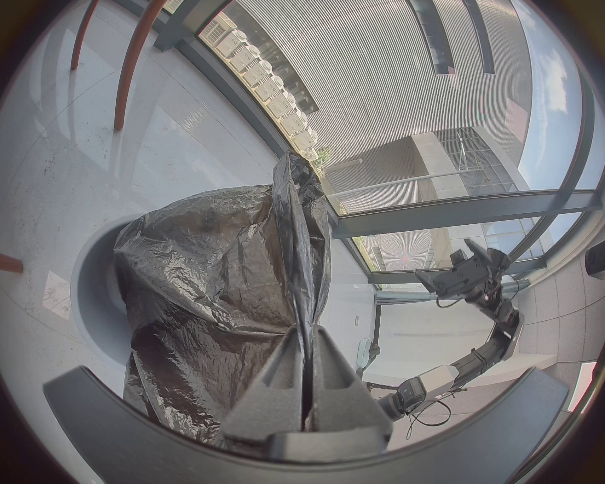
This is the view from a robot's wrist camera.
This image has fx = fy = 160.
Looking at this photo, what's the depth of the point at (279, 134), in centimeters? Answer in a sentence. The point at (279, 134) has a depth from the camera of 72.0 centimeters.
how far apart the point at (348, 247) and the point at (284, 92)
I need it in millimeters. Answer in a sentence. The vector from the point at (348, 247) to the point at (284, 92) has a length of 1326 millimeters.
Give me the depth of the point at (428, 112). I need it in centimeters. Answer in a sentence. The depth of the point at (428, 112) is 47.7 centimeters.
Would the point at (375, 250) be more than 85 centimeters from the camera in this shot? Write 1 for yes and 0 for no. 1
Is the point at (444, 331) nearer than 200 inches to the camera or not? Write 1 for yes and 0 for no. 1
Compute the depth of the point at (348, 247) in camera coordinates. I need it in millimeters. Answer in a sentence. The point at (348, 247) has a depth from the camera of 1552 millimeters.
